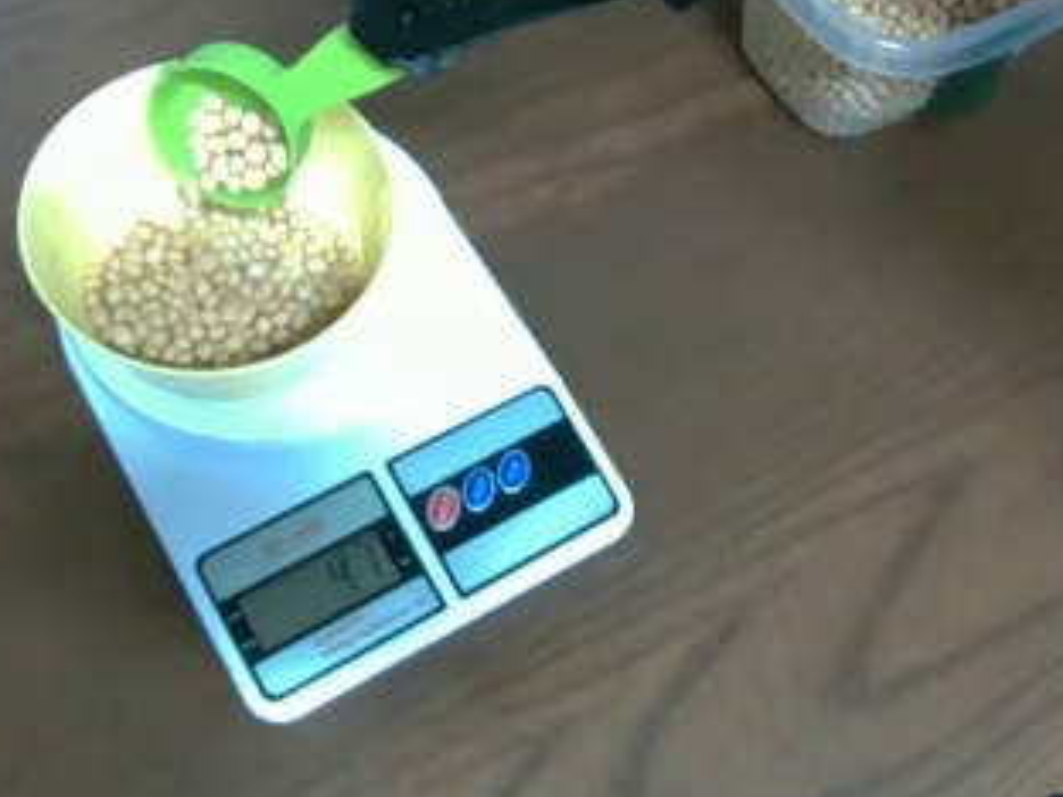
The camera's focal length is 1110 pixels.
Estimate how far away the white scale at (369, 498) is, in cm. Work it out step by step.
True size ≈ 14.9 cm
Edge pixels: (161, 540), (522, 327)
Size in the image = √((522 − 161)² + (540 − 327)²) = 419 px
Distance = focal length × true size ÷ size in the image = 1110 × 14.9 ÷ 419 = 39.5 cm
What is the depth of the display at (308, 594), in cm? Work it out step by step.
True size ≈ 5.2 cm
Edge pixels: (249, 627), (386, 552)
Size in the image = √((386 − 249)² + (627 − 552)²) = 156 px
Distance = focal length × true size ÷ size in the image = 1110 × 5.2 ÷ 156 = 37.0 cm
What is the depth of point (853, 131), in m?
0.48
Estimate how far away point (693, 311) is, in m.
0.45
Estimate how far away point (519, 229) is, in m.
0.45
